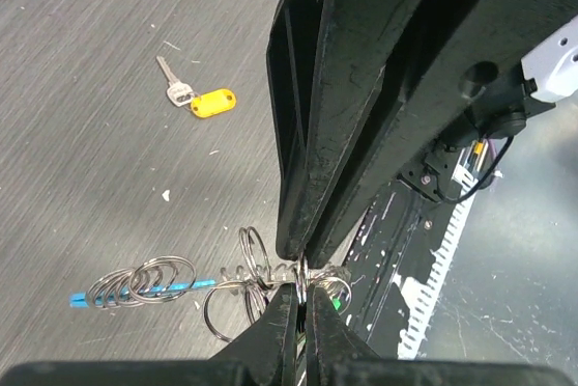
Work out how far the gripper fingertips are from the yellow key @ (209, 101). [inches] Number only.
12.5

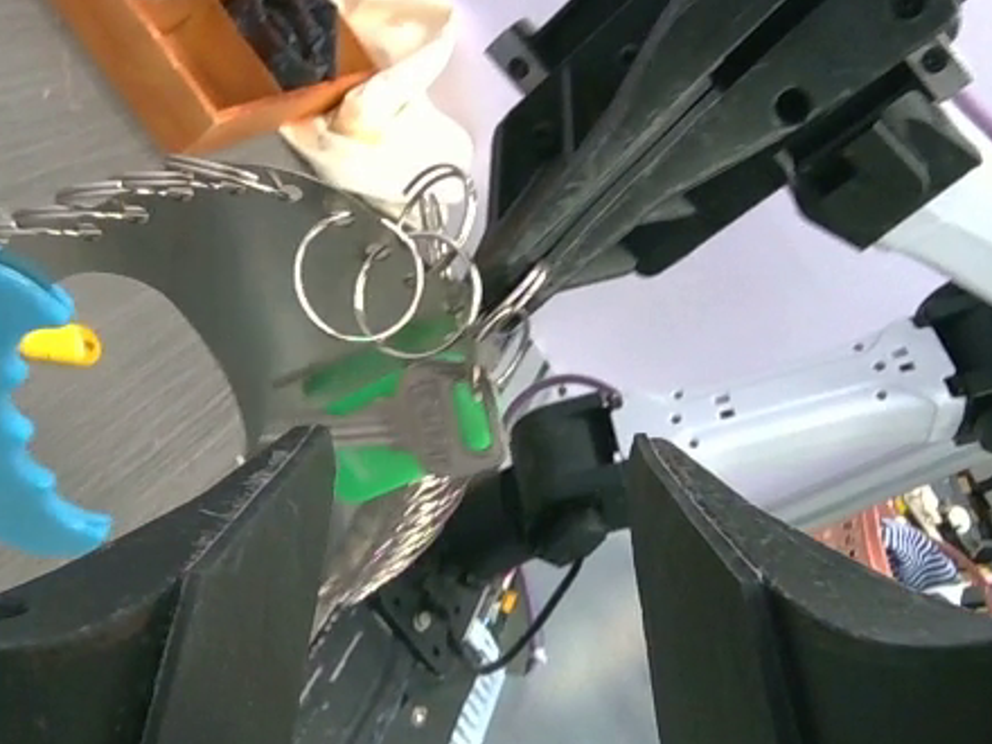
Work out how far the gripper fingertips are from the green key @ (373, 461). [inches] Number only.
1.6

